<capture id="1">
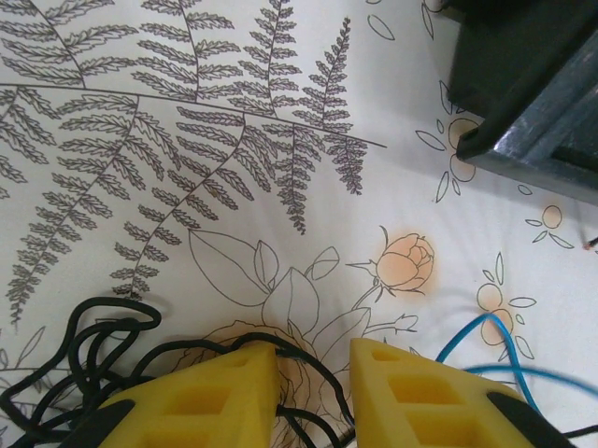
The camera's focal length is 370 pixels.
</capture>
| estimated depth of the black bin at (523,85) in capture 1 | 6.8 cm |
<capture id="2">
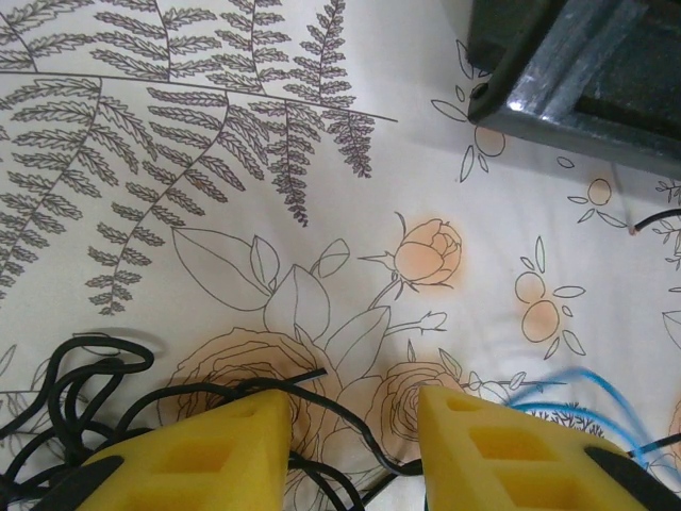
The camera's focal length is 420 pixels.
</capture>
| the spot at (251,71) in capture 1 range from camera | 9.4 cm |
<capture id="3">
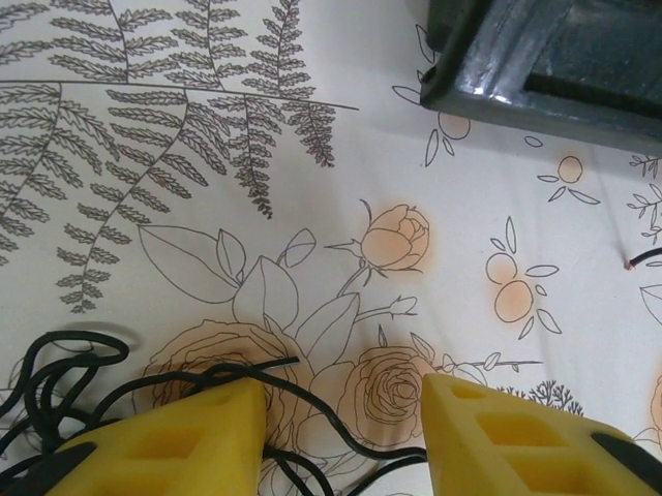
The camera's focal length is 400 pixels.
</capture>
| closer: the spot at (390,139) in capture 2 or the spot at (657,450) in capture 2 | the spot at (390,139) in capture 2 |
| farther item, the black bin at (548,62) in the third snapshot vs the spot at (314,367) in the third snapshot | the spot at (314,367) in the third snapshot |
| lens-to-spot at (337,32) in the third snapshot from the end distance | 10.1 cm |
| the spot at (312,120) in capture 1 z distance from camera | 9.8 cm |
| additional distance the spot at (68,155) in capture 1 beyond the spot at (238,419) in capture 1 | 2.2 cm |
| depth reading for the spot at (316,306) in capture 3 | 9.8 cm |
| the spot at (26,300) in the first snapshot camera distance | 7.9 cm |
